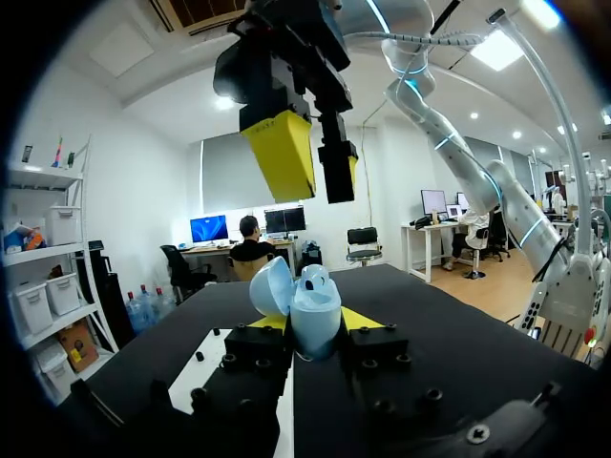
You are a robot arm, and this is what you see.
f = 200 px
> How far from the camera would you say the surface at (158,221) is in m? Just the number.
2.048
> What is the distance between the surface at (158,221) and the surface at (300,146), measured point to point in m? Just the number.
2.828
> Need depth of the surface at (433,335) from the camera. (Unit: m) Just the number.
0.238
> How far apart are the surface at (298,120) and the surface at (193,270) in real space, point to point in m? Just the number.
2.299
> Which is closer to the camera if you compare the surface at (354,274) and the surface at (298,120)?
surface at (298,120)
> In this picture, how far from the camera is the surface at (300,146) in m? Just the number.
0.085
